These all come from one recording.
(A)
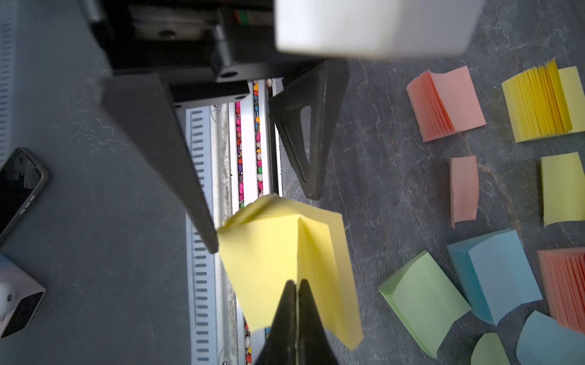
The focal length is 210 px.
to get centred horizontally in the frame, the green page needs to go left.
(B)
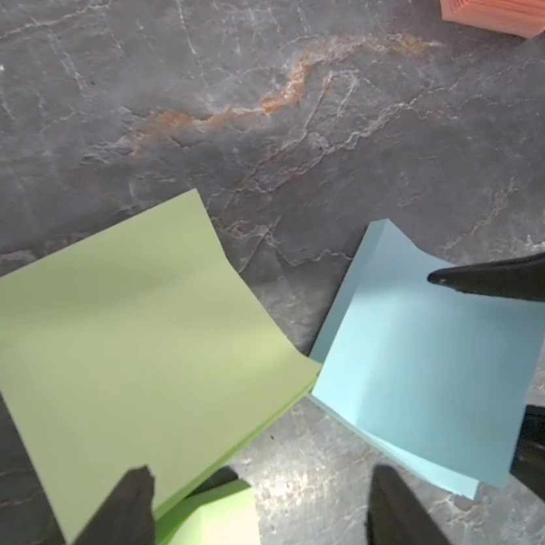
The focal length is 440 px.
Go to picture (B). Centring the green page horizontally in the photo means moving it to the right.
